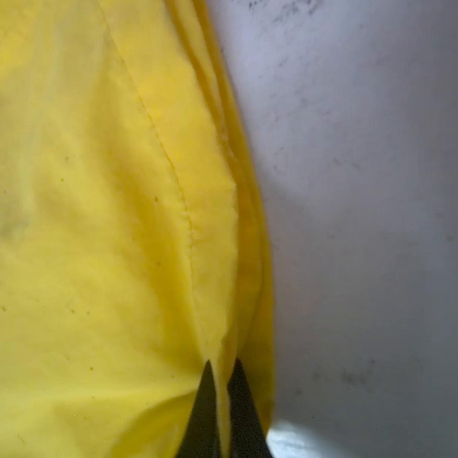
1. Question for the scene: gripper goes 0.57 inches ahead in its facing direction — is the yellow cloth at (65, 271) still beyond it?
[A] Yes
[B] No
A
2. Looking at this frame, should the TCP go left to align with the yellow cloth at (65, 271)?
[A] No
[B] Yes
B
